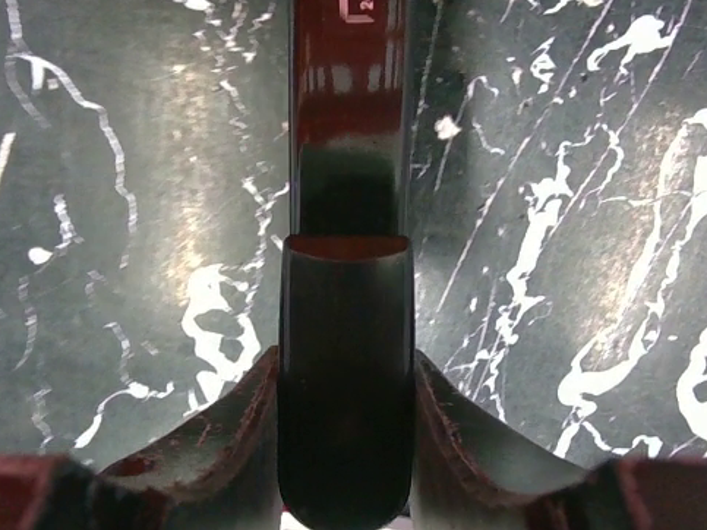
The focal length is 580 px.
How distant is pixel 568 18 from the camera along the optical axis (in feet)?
0.502

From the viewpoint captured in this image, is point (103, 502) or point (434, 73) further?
point (434, 73)

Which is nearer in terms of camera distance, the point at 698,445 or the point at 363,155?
the point at 363,155

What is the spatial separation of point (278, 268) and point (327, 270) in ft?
0.235

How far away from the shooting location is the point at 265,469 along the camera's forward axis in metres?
0.105

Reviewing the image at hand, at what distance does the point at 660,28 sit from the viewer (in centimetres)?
15.3

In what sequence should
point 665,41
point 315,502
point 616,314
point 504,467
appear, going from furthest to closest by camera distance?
1. point 616,314
2. point 665,41
3. point 315,502
4. point 504,467

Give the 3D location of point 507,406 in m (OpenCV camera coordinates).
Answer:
(0.054, 0.050, 0.201)

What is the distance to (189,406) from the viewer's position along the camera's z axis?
20.8cm

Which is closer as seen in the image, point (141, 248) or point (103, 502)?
point (103, 502)

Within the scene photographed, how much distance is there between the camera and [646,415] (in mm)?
199

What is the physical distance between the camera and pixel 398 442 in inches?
4.69

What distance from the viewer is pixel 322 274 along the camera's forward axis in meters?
0.116

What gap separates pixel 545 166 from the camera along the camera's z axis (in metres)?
0.168

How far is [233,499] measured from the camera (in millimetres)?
76

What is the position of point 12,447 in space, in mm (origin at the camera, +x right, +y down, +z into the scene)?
(-134, 72, 220)

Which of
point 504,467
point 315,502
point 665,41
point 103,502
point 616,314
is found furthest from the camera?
point 616,314

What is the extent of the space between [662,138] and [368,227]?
0.097 meters

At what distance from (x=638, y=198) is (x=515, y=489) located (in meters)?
0.135

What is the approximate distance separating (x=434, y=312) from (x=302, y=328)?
3.18 inches

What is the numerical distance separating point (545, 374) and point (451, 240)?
0.196ft

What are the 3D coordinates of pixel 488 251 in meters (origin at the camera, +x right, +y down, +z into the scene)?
(0.042, -0.004, 0.179)

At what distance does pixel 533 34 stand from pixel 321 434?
11.7 centimetres
